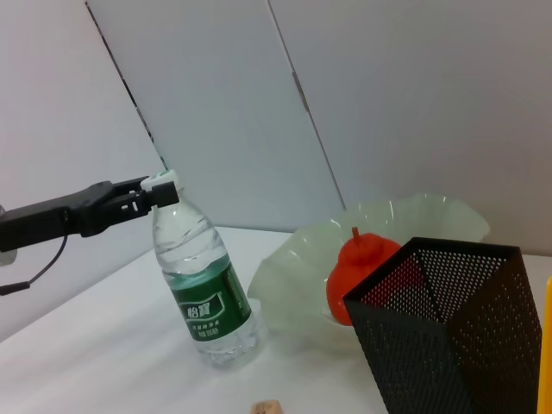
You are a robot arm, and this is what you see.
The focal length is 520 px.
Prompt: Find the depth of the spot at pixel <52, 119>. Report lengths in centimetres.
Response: About 81.5 cm from the camera.

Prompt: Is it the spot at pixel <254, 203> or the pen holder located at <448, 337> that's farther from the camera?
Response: The spot at pixel <254, 203>, by depth.

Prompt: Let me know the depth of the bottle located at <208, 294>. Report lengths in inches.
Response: Roughly 18.1 in.

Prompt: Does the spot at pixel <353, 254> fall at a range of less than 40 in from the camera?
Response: Yes.

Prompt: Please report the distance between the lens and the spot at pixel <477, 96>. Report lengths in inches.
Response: Estimated at 17.4 in.

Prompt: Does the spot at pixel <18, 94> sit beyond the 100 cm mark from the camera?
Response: No.

